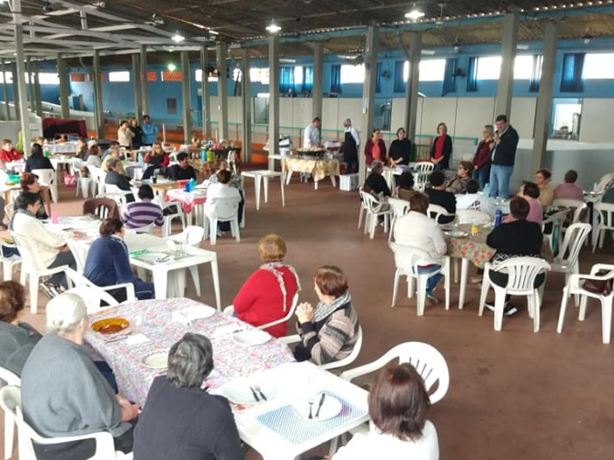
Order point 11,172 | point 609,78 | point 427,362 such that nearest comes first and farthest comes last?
point 427,362 → point 11,172 → point 609,78

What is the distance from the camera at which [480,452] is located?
10.3 feet

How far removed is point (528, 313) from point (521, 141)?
7.36m

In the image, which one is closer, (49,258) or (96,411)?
(96,411)

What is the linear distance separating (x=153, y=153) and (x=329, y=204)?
322 centimetres

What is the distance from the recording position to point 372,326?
15.8ft

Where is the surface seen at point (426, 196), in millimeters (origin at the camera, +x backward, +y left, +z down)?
(-5161, -1084, -302)

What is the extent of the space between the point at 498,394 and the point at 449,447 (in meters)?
0.78

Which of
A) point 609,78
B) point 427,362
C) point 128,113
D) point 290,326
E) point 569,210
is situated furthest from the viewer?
point 128,113

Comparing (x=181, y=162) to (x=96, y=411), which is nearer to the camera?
(x=96, y=411)

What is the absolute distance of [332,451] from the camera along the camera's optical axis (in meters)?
2.77

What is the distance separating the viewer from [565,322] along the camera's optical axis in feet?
16.6

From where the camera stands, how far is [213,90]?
972 inches

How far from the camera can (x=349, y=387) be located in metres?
2.45

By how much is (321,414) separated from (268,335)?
74 cm

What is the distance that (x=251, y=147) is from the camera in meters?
17.3

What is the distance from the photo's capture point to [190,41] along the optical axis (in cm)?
1558

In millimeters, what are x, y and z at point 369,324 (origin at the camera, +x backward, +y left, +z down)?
(-4883, -542, 814)

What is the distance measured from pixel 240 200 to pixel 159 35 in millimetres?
9948

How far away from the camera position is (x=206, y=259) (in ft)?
15.0

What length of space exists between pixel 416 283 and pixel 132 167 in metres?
6.19

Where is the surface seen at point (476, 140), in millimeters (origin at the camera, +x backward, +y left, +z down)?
(-12208, -3635, -1925)
